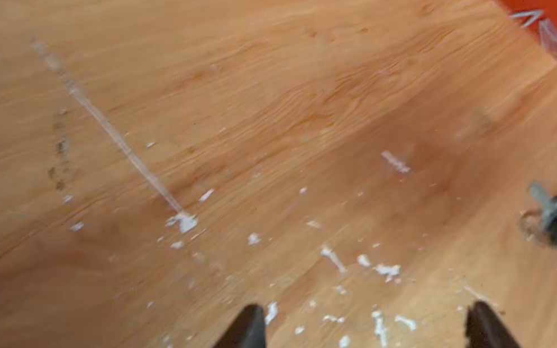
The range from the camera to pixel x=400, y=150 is 33.5cm.
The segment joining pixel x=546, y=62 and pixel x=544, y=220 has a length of 45.4cm.
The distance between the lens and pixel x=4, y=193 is 26.1cm.
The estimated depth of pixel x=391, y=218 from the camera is 30.3cm.
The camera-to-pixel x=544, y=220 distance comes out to 14.4cm.
